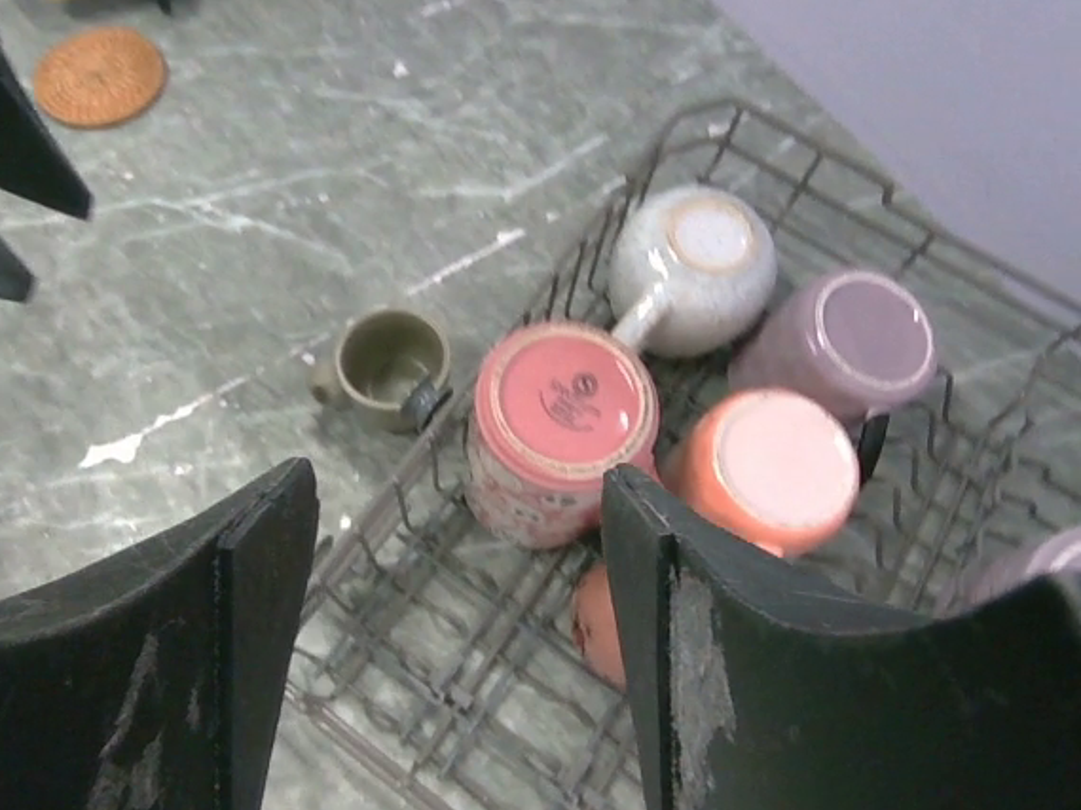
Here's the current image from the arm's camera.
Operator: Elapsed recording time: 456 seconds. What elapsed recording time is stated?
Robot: 456 seconds.
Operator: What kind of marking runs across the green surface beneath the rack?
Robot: Pale, marble-like veins.
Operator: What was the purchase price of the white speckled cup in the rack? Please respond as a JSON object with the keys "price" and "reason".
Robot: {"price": null, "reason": "The price cannot be determined from the photo."}
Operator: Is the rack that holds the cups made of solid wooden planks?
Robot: No, it is made of wire.
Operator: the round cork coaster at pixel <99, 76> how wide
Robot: 10.0 cm.
